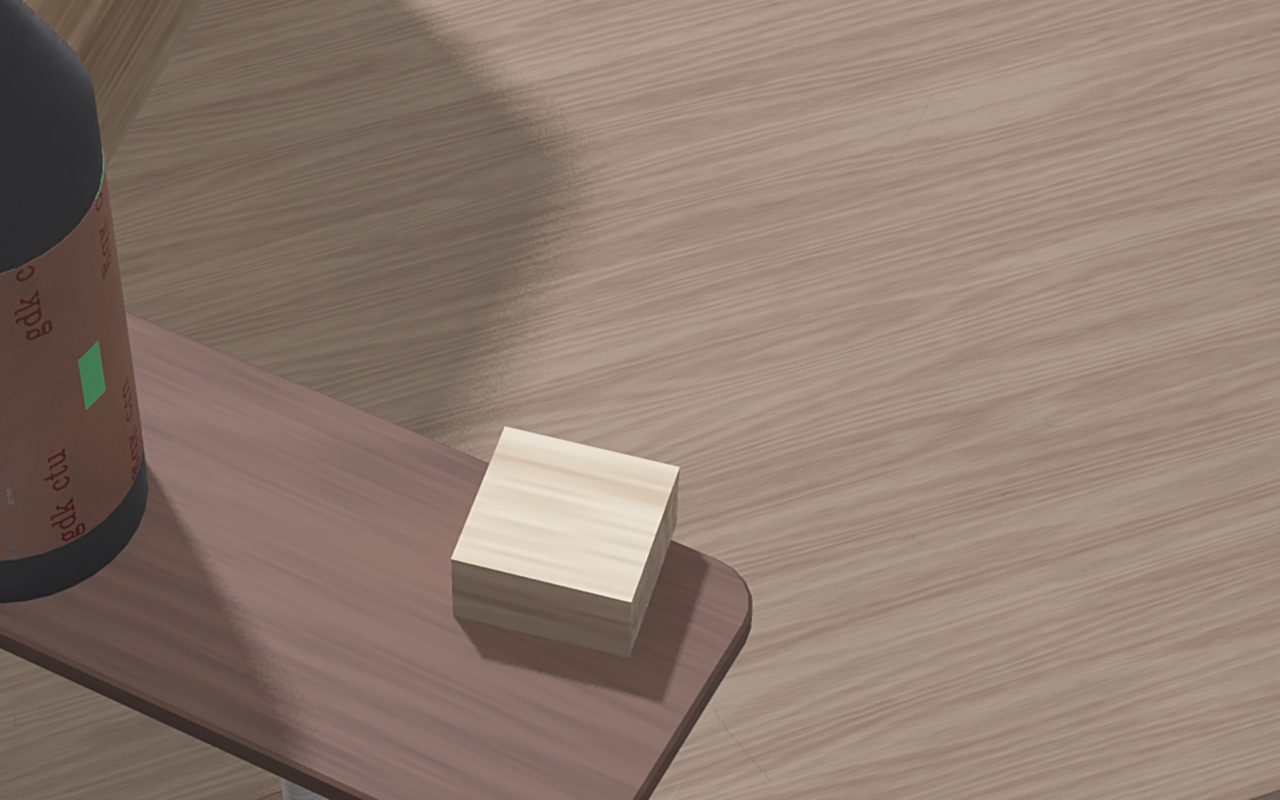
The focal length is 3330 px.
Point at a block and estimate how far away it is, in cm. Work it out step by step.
Position in the image: (565, 541)
Endpoints: (468, 517), (661, 564)
Size in the image = sqrt((661 - 468)^2 + (564 - 517)^2) = 199 px
Real size: about 4.3 cm
Depth = focal length * real size / size in the image = 3330 * 4.3 / 199 = 72.0 cm
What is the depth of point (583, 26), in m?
1.051
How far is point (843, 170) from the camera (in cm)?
101.2
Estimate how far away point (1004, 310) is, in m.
0.976
